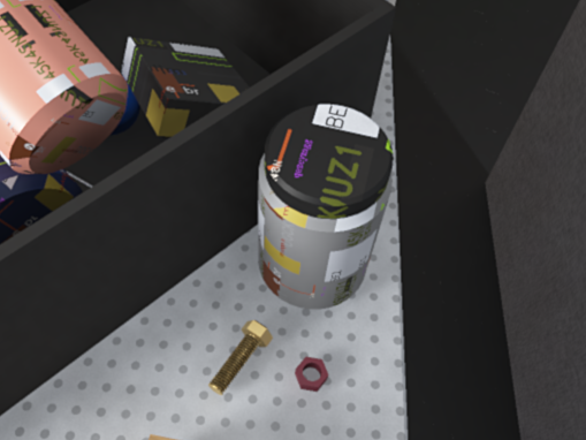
Is the box at pixel (177, 82) more in the foreground than the surface at (123, 82)?

Nope

What depth does the camera see the bolt at pixel (241, 355) at? Use a full sentence.

Seen from the camera, the bolt at pixel (241, 355) lies at a depth of 35.0 cm.

what's the real distance the bolt at pixel (241, 355) to the box at pixel (177, 82)
Use a full sentence.

The bolt at pixel (241, 355) and the box at pixel (177, 82) sit about 16.6 cm from each other.

Estimate depth: the nut at pixel (316, 365). Use a full sentence.

The distance between the lens and the nut at pixel (316, 365) is 35.6 cm.

Find the distance between the jar at pixel (6, 50) and the nut at pixel (316, 365). Use a full sentence.

The distance separating the jar at pixel (6, 50) and the nut at pixel (316, 365) is roughly 22.4 cm.

